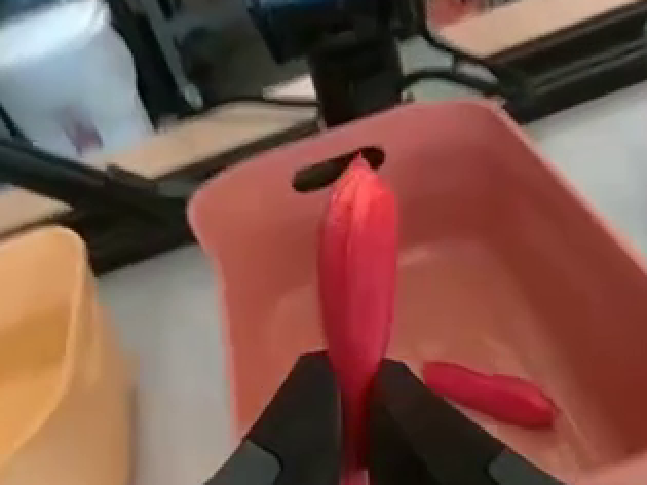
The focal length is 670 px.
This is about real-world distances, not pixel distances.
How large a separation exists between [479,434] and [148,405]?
26.9 centimetres

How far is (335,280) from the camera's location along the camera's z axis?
99 mm

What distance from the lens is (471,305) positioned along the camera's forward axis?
310mm

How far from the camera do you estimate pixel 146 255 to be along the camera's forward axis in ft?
1.38

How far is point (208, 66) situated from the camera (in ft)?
9.42

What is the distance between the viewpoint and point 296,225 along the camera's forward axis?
331mm

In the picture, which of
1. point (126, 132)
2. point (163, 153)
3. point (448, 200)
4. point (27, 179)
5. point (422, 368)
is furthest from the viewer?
point (126, 132)

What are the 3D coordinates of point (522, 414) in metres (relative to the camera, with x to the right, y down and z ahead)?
(0.075, 0.065, 0.250)

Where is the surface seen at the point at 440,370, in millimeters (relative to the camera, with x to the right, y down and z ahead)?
(47, 52, 271)

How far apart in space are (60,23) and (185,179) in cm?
187.4

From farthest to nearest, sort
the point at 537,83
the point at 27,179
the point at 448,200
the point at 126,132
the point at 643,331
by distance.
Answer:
the point at 126,132, the point at 537,83, the point at 27,179, the point at 448,200, the point at 643,331

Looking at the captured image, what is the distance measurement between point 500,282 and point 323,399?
241mm

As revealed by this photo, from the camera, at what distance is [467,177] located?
1.051 feet

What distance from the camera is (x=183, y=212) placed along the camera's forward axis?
0.41m

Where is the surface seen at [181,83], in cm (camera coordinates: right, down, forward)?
(-55.2, -61.5, 258.9)

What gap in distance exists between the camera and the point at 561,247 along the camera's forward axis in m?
0.25

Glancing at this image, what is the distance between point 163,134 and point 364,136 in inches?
11.25

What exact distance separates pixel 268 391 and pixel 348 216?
19.9 cm

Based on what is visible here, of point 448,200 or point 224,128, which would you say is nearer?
point 448,200

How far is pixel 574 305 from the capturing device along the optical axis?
250mm

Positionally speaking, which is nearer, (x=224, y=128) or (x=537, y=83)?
(x=537, y=83)

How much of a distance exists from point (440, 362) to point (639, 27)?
1.002 ft

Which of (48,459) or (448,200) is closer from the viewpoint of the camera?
(48,459)
